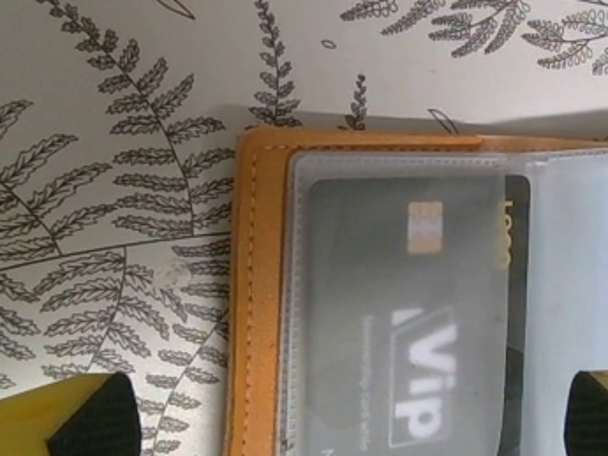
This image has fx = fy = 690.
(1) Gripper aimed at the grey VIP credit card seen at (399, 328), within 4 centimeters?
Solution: Yes
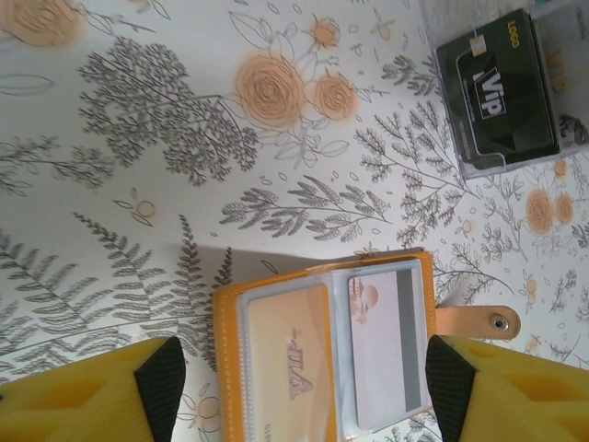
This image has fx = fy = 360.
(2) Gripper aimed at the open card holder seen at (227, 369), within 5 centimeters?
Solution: No
